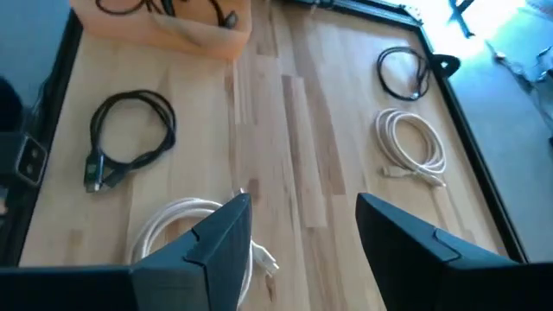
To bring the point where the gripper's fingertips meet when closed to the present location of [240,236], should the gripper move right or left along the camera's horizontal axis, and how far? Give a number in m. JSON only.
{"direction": "left", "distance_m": 0.023}

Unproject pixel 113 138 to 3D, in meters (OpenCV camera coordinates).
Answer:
(-0.222, -0.023, 0.366)

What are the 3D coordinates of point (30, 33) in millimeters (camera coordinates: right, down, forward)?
(-355, -174, 391)

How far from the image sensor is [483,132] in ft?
7.108

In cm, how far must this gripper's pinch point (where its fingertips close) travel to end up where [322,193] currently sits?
33.7

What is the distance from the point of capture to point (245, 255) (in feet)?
0.305

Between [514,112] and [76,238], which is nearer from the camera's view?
[76,238]

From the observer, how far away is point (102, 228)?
1.047ft

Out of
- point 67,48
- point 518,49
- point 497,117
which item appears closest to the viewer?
point 67,48

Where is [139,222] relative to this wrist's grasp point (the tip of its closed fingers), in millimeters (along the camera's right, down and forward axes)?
(-182, 62, 226)

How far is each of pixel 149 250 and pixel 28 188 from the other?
0.145 m

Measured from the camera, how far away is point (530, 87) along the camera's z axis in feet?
9.024

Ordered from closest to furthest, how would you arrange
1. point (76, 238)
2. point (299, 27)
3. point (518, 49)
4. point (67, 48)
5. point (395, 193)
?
1. point (76, 238)
2. point (67, 48)
3. point (395, 193)
4. point (299, 27)
5. point (518, 49)

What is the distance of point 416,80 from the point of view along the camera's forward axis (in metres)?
0.653

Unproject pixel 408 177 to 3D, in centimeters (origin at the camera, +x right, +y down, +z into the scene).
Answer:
(23.4, 3.9, 51.3)

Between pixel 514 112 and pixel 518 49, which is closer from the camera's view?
pixel 514 112

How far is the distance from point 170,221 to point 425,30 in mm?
776

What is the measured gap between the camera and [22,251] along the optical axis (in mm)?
287

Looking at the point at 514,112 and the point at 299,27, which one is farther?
the point at 514,112

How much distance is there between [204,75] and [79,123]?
0.191 metres

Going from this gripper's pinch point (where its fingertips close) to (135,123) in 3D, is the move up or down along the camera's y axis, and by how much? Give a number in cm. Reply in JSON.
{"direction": "up", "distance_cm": 6.3}

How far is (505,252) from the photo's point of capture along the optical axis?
514mm

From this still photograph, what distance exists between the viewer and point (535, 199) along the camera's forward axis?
2.020 m

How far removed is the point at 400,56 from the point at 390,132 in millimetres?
261

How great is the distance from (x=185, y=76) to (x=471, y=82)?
107.36 inches

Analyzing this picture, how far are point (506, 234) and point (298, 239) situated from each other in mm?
423

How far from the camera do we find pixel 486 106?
2335mm
